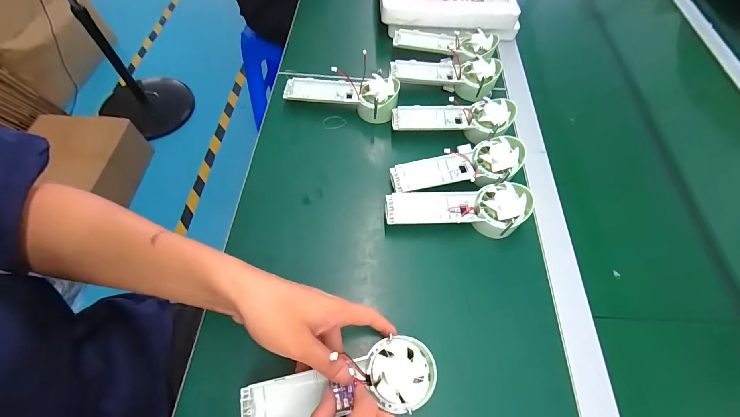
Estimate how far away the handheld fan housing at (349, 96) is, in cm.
50.6
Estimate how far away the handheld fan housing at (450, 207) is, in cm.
40.9
